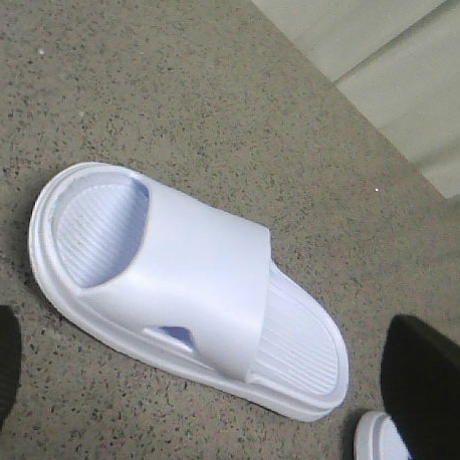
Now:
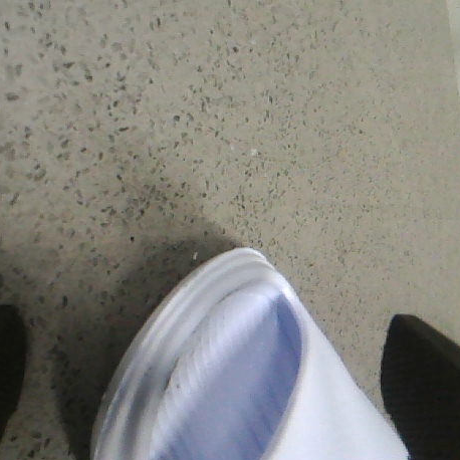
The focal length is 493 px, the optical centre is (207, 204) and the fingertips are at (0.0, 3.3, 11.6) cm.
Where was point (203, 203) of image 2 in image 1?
[59, 155]
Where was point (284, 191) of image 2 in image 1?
[122, 127]
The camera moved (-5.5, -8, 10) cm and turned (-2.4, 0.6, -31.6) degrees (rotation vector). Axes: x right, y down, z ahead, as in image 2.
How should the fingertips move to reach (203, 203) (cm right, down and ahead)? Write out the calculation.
Same point in image 1: (59, 155)
Lens distortion: small
Without the rotation = (59, 155) rotated by (2.4, -0.6, 31.6) degrees = (106, 62)
Disparity in y = 62 - 203 = -141 px
Pixels from centre = 62 - 204 = -142 px
Depth = (focal length * move down - pixels from centre * move ahead) / disparity = (493 * (-8) - (-142) * 10) / (-141) = (-3944 - (-1420)) / (-141) = -2524 / (-141) = 17.9 cm
Right of the camera = (x - centre x) * depth / focal length = (203 - 207) * 17.9 / 493 = -0.1 cm
Down from the camera = (y - centre y) * depth / focal length = (203 - 204) * 17.9 / 493 = 0.0 cm
From the fingertips = (right, down, depth) - fingertips = (-0.1, 0.0, 17.9) - (0.0, 3.3, 11.6) = (-0.1, -3.3, 6.3) cm
If I closed now, would that point be between the fingertips? no
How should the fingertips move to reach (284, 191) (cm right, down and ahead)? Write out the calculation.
Same point in image 1: (122, 127)
Lens distortion: small
Without the rotation = (122, 127) rotated by (2.4, -0.6, 31.6) degrees = (175, 72)
Disparity in y = 72 - 191 = -119 px
Pixels from centre = 72 - 204 = -132 px
Depth = (focal length * move down - pixels from centre * move ahead) / disparity = (493 * (-8) - (-132) * 10) / (-119) = (-3944 - (-1320)) / (-119) = -2624 / (-119) = 22.1 cm
Right of the camera = (x - centre x) * depth / focal length = (284 - 207) * 22.1 / 493 = 3.5 cm
Down from the camera = (y - centre y) * depth / focal length = (191 - 204) * 22.1 / 493 = -0.6 cm
From the fingertips = (right, down, depth) - fingertips = (3.5, -0.6, 22.1) - (0.0, 3.3, 11.6) = (3.5, -3.9, 10.5) cm
If I closed now, would that point be between the fingertips? no
